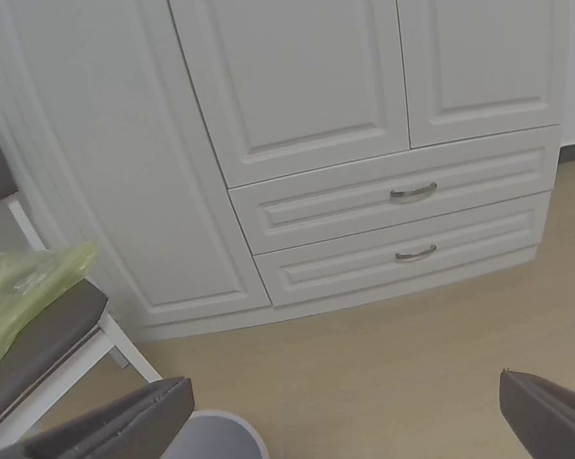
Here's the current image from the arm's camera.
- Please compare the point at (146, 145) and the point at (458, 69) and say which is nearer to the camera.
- The point at (458, 69) is nearer the lens.
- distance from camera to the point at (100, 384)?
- Around 92.1 cm.
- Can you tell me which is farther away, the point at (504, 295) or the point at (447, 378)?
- That's the point at (504, 295).
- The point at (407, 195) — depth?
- 71.0 cm from the camera.
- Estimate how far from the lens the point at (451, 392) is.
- I'd say 64.1 cm.
